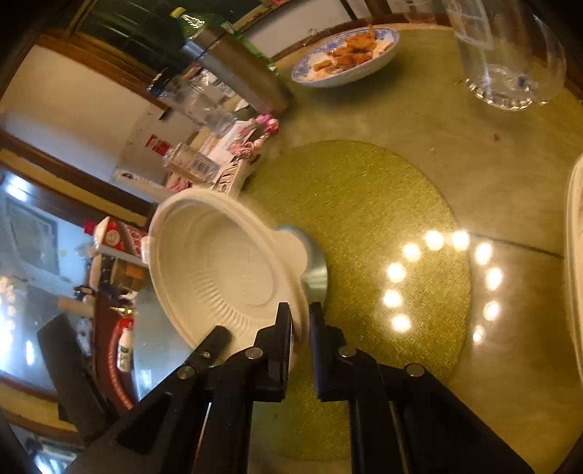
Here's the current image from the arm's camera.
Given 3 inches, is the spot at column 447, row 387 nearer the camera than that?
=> No
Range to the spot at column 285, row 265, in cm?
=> The spot at column 285, row 265 sits about 11.1 centimetres away.
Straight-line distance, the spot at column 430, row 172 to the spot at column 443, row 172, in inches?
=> About 0.5 inches.
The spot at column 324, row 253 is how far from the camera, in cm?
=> I'd estimate 18.4 centimetres.
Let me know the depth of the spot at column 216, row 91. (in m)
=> Approximately 0.538 metres.
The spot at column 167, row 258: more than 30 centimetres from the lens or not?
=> No
